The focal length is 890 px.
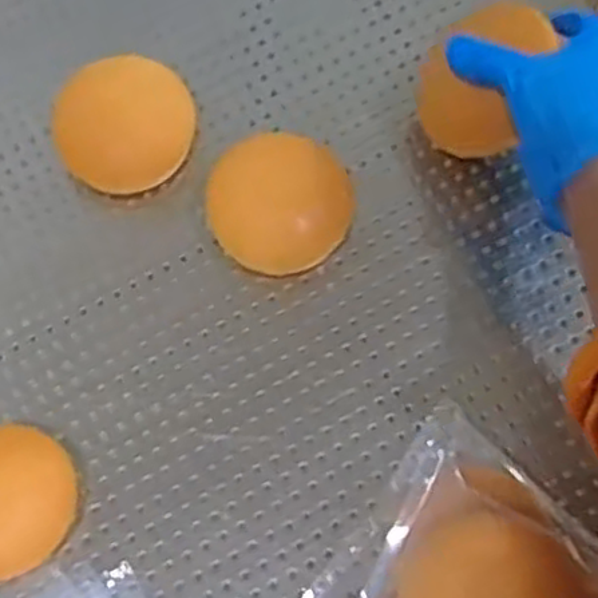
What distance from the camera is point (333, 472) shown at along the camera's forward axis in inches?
22.22

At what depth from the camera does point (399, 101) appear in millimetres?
659

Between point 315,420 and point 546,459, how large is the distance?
14.7 centimetres

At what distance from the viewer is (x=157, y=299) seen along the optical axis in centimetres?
61.5

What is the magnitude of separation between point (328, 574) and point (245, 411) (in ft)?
0.394

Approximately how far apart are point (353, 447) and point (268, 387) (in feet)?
0.228

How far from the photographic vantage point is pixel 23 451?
55.0cm

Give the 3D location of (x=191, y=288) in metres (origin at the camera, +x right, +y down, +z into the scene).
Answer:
(-0.074, -0.006, 0.617)

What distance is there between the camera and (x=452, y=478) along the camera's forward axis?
1.607 feet

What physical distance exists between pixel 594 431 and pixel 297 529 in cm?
19.5

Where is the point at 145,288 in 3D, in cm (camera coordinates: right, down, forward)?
(-10.7, -0.6, 61.9)

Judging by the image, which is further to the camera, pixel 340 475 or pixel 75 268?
pixel 75 268

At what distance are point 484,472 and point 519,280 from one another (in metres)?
0.144

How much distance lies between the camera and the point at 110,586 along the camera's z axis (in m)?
0.538

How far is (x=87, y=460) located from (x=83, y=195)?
0.635 feet

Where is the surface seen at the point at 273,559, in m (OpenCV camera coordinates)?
(-0.016, 0.164, 0.544)

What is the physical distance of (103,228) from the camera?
63.6cm

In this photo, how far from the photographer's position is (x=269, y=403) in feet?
1.915

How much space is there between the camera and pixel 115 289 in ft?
2.028
